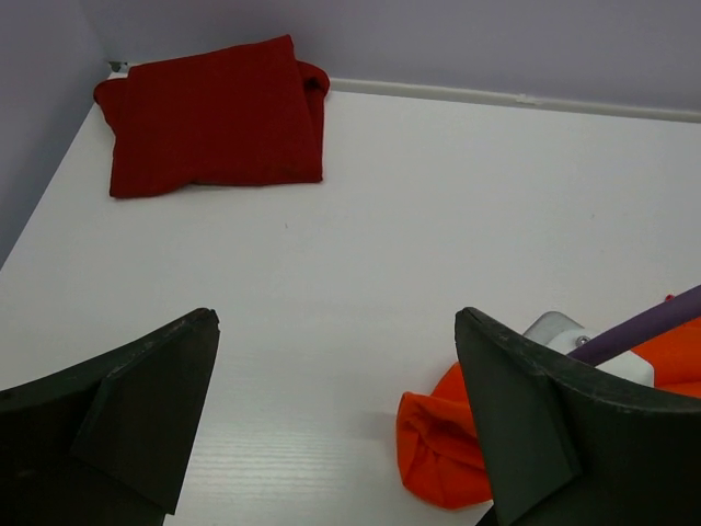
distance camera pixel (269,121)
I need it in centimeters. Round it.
about 51 centimeters
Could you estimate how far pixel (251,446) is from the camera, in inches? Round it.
about 14 inches
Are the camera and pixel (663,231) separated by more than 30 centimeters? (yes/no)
yes
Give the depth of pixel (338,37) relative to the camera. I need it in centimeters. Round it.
about 58 centimeters
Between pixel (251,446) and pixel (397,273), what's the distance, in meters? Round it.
about 0.22 meters
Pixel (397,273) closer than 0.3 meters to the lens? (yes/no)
no
